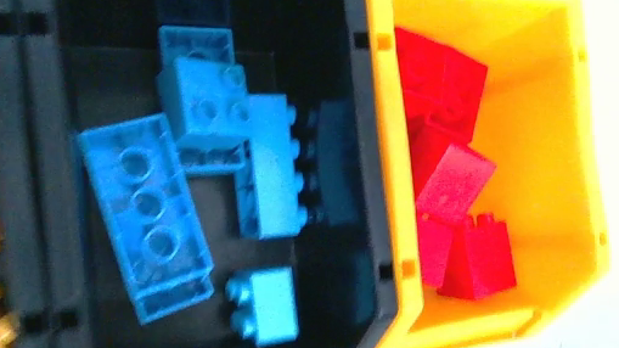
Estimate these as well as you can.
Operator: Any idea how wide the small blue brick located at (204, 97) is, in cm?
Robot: 3.5
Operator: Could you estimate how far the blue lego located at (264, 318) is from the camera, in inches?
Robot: 8.3
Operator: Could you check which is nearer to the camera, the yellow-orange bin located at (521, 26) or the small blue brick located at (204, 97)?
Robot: small blue brick
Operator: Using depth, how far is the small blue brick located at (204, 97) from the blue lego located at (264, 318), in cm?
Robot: 9.6
